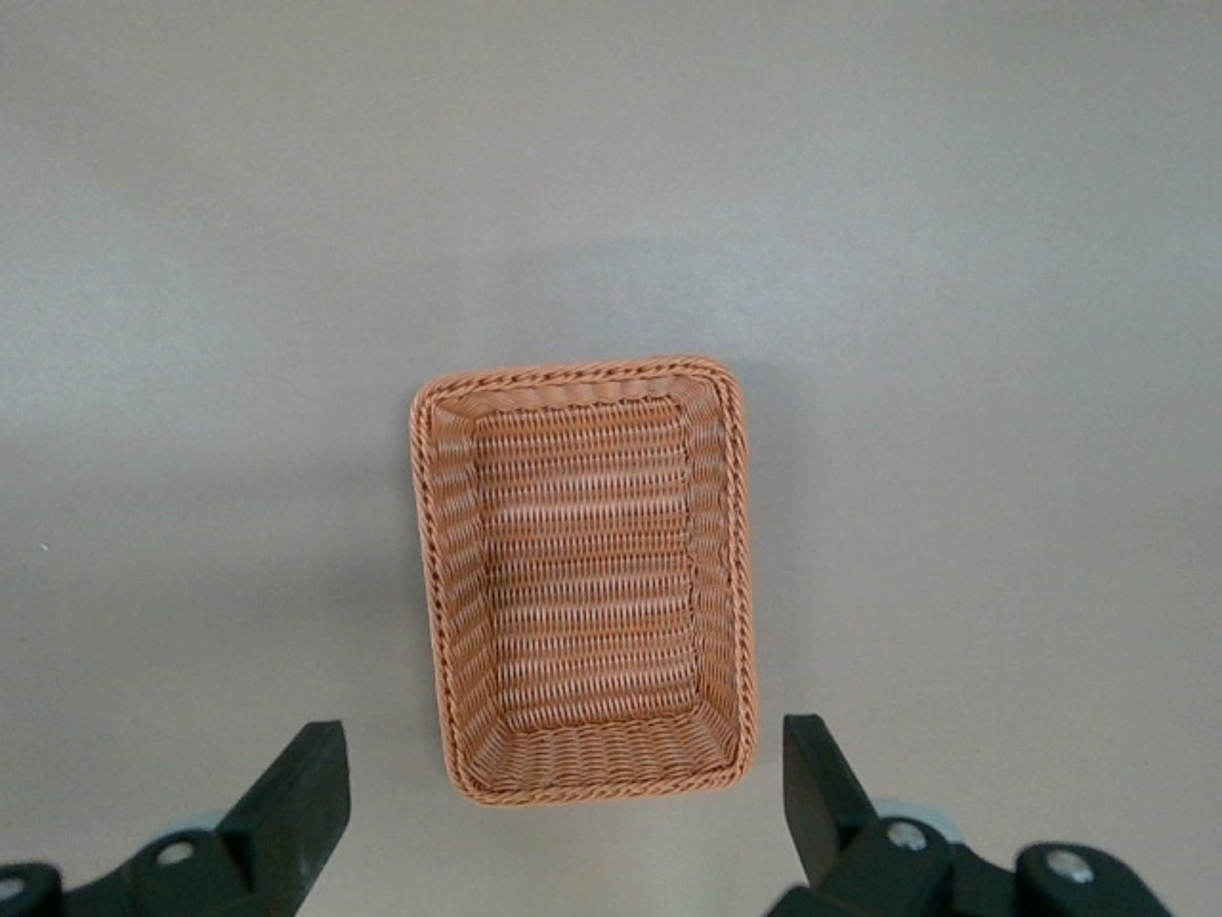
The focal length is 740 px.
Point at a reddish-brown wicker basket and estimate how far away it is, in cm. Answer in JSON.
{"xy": [583, 488], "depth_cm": 60.5}
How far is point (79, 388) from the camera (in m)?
0.59
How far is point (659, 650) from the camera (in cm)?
62.4
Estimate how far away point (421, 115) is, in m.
0.57
